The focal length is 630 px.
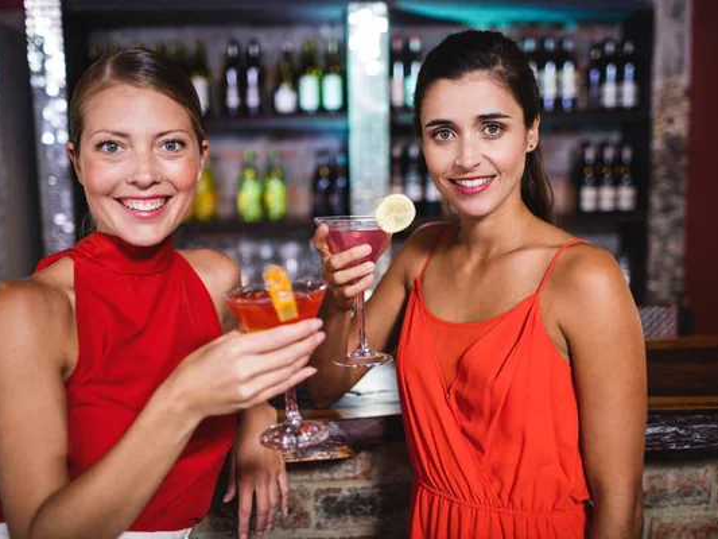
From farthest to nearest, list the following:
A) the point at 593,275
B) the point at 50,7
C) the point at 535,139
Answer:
the point at 50,7
the point at 535,139
the point at 593,275

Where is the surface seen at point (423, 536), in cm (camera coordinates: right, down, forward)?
(14, 57, 134)

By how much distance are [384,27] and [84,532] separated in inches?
108

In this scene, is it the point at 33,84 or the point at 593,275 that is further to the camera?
the point at 33,84

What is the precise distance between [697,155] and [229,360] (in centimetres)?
338

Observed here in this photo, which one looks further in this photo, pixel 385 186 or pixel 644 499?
pixel 385 186

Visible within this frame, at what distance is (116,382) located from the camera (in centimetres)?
110

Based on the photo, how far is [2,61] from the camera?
128 inches

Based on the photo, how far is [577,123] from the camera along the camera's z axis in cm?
347

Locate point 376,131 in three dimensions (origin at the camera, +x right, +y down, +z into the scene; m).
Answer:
(0.09, -0.70, 3.23)

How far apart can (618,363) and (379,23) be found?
2409mm

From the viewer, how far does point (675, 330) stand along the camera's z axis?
3295 millimetres

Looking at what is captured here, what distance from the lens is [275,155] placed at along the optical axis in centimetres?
357

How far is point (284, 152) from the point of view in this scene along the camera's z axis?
3.64 metres

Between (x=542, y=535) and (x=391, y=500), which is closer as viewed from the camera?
(x=542, y=535)

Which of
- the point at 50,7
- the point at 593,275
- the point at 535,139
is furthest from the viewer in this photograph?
the point at 50,7

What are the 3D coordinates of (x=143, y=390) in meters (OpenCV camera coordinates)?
(-0.37, 0.21, 1.11)

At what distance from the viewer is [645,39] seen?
3.30 m

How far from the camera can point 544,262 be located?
4.29 ft

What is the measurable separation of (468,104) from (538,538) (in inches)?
34.6

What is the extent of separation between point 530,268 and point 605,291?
19cm

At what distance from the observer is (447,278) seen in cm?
148

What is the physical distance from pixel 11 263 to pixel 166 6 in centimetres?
156
